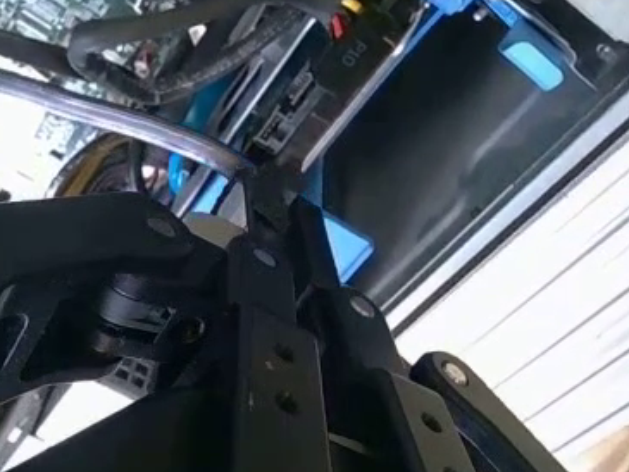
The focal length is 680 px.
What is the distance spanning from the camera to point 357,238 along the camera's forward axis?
0.674 ft

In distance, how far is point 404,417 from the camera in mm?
90

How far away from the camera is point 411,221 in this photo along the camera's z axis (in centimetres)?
23.1

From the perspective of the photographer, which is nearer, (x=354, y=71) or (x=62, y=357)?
(x=62, y=357)

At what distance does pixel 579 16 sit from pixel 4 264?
0.467ft

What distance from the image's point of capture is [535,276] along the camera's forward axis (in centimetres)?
40.9

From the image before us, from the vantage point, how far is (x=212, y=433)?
0.261ft

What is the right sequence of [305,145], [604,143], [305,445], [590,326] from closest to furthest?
1. [305,445]
2. [604,143]
3. [305,145]
4. [590,326]

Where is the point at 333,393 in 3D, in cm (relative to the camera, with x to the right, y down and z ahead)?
(0.3, 2.5, 10.7)

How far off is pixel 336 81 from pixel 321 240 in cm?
5.3

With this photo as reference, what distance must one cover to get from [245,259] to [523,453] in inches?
2.02

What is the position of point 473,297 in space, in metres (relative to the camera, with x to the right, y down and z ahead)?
(0.094, 0.037, 0.420)

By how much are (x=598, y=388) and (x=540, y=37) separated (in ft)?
1.16

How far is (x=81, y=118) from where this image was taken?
0.475 ft

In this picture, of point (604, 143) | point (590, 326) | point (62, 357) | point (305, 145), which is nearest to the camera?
point (62, 357)

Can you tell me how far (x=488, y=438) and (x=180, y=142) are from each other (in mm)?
87

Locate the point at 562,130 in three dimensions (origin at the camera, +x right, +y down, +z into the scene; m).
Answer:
(0.065, -0.028, 0.185)

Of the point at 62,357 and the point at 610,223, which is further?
the point at 610,223

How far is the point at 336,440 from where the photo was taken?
9.1 cm

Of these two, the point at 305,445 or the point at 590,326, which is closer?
the point at 305,445

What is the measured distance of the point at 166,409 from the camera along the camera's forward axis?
0.266 feet

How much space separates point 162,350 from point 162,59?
8.34 inches

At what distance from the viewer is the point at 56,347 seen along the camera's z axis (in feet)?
0.32
